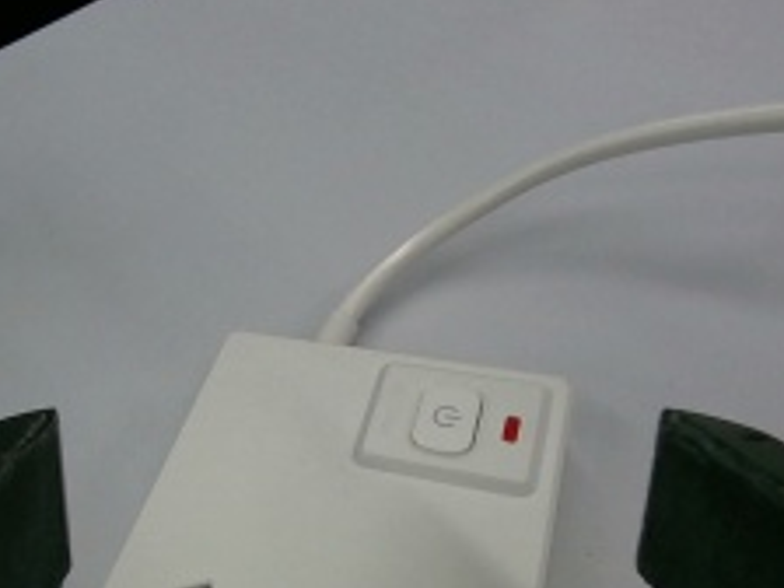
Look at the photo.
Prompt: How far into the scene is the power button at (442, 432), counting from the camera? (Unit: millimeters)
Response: 163 mm

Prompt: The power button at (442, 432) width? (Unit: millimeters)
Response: 13 mm

